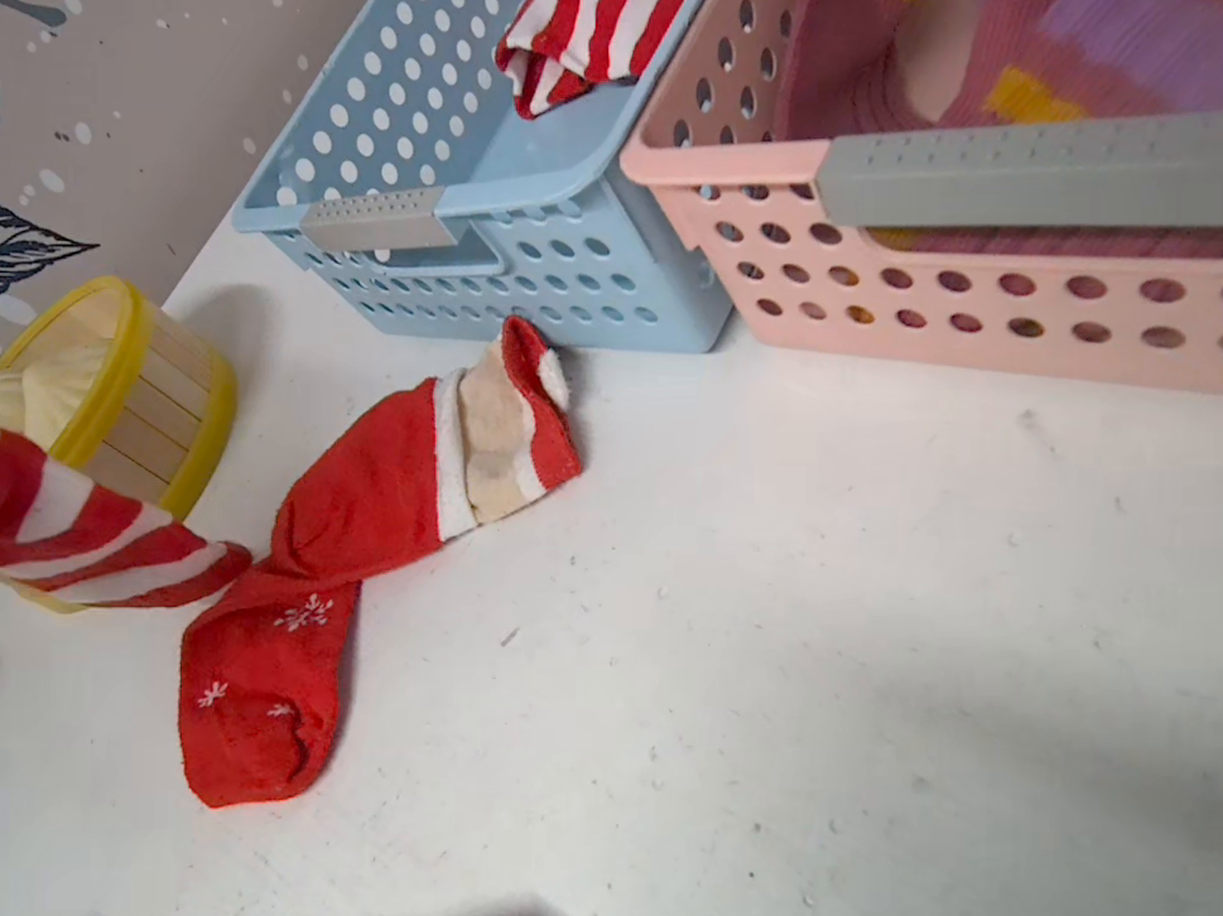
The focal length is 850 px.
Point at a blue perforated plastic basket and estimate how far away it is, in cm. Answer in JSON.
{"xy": [453, 211], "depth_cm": 25.5}
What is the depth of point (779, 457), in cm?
26.2
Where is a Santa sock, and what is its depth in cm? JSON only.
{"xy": [462, 447], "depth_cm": 32.8}
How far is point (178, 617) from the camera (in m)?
0.398
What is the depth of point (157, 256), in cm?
64.0
